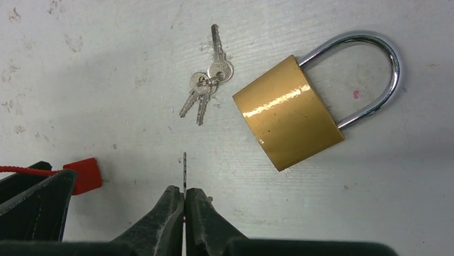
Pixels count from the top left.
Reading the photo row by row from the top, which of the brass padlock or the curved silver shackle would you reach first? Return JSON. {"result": "the curved silver shackle"}
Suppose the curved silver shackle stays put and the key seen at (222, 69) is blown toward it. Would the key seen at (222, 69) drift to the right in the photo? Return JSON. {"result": "yes"}
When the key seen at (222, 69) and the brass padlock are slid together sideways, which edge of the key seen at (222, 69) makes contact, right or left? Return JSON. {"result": "right"}
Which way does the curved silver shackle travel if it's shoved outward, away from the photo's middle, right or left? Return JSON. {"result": "right"}
